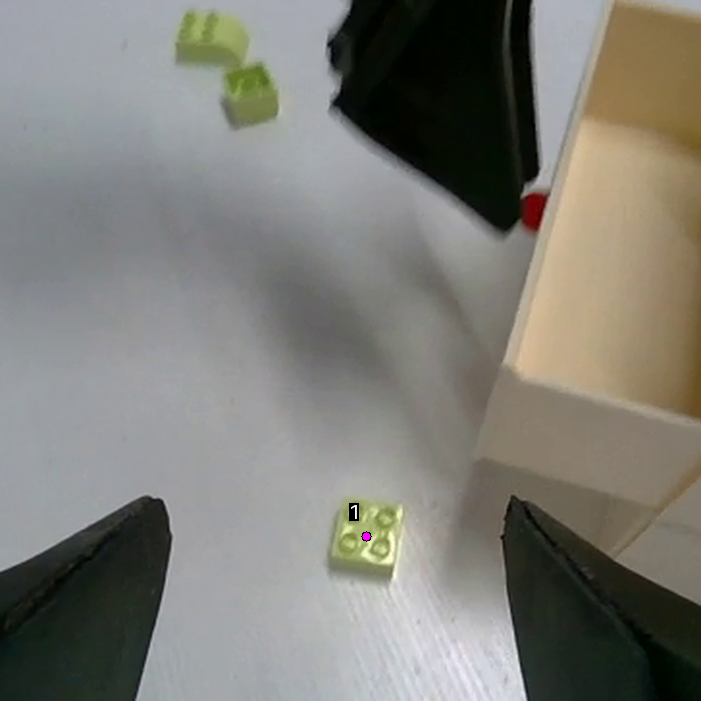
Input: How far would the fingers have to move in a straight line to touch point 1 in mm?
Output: Approx. 227 mm
